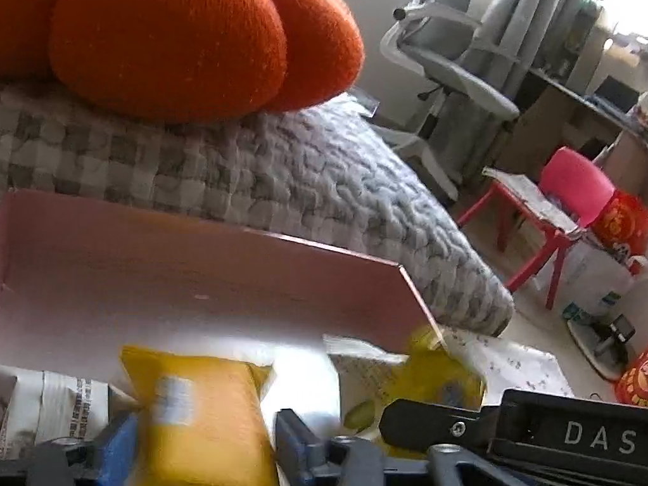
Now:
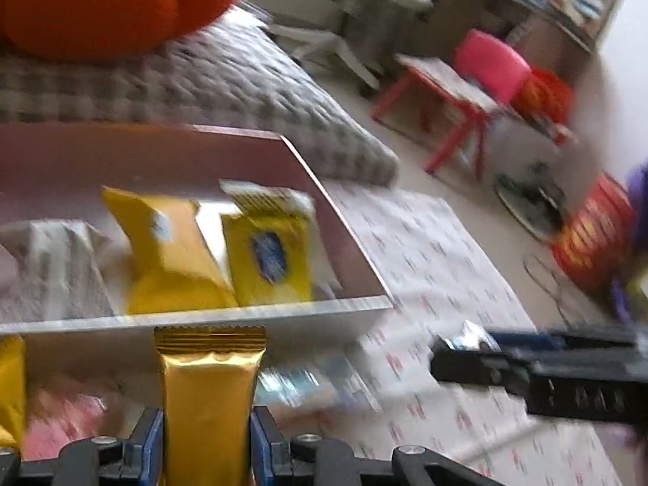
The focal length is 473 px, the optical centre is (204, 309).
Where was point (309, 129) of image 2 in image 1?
[424, 256]
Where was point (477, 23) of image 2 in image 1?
[560, 136]
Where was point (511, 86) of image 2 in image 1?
[593, 209]
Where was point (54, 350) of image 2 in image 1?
out of view
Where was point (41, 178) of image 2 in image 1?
[66, 275]
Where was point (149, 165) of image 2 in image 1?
[219, 282]
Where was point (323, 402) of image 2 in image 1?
out of view
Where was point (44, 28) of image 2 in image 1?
[100, 63]
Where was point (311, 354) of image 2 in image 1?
out of view
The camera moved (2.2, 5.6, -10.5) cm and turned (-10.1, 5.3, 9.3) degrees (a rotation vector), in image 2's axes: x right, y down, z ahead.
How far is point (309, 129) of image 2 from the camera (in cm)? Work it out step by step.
In image 1: (424, 256)
Lens distortion: too large to triangulate
Depth by eye ≈ 44.2 cm
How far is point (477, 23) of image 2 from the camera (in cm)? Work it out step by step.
In image 1: (560, 136)
Lens distortion: too large to triangulate
Depth by eye ≈ 169.1 cm
